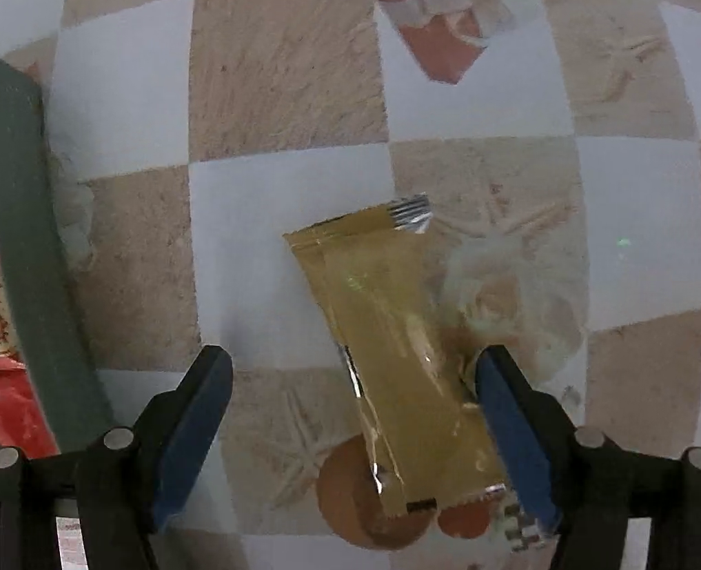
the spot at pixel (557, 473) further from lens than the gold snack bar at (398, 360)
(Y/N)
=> N.
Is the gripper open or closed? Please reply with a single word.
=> Open
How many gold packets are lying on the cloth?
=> There is one gold packet.
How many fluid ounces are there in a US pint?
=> There are 16 US fluid ounces in a US pint.
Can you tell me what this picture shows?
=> A black gripper with blue pads on its fingers is positioned around a shiny gold packet lying on a checkered tablecloth decorated with starfish and shells.
